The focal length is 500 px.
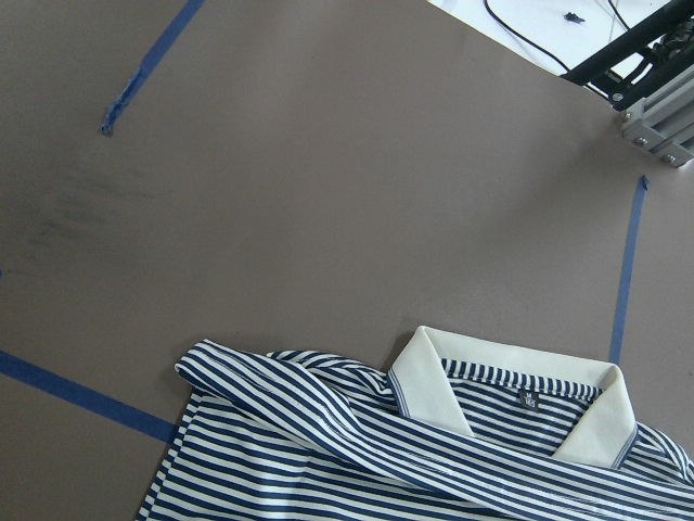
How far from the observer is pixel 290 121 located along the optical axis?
365 mm

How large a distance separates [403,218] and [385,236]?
0.069 feet

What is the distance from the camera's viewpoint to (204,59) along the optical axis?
360mm

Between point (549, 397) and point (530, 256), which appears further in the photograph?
point (530, 256)

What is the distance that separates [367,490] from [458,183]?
0.751 ft

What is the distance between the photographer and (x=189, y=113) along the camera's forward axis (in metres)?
0.34

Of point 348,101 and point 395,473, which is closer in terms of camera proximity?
point 395,473

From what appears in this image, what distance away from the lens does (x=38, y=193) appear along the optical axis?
29.8 centimetres

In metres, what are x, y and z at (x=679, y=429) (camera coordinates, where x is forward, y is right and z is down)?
(0.382, 0.253, 0.126)

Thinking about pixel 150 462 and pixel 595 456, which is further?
pixel 595 456

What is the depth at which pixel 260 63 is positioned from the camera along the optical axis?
37.3cm

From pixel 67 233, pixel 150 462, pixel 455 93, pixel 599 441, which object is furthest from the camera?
pixel 455 93

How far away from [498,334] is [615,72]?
391 millimetres

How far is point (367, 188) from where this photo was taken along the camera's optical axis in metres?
0.37

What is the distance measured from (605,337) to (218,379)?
290mm

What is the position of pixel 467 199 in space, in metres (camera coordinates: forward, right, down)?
(0.390, 0.093, -0.050)

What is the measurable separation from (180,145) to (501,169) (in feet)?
0.81

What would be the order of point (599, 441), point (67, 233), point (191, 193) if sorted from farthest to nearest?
point (599, 441), point (191, 193), point (67, 233)

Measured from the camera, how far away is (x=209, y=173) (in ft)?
1.09

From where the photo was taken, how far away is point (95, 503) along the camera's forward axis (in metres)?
0.26

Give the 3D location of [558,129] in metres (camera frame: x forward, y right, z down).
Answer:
(0.443, 0.186, -0.117)

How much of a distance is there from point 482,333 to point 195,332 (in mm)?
194

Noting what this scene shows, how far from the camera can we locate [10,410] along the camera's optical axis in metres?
0.26
